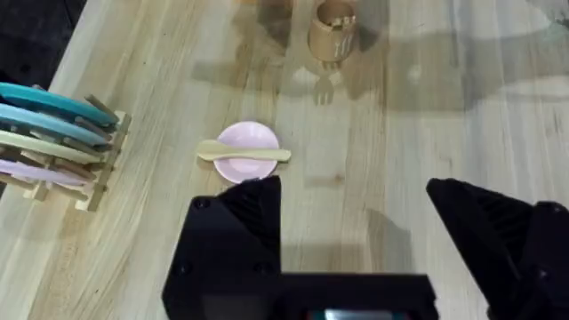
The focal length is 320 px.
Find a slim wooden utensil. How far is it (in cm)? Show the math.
Pixel: (214, 150)
Edge pixels: (197, 150), (290, 151)
Size in pixels = √((290 − 197)² + (151 − 150)²) = 93 px
Real size ≈ 10.8 cm
Depth = focal length × real size ÷ size in pixels = 320 × 10.8 ÷ 93 = 37.2 cm
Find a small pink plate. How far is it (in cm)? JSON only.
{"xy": [250, 134], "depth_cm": 39.4}
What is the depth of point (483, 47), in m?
0.432
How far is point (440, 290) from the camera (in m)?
0.331
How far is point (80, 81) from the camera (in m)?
0.445
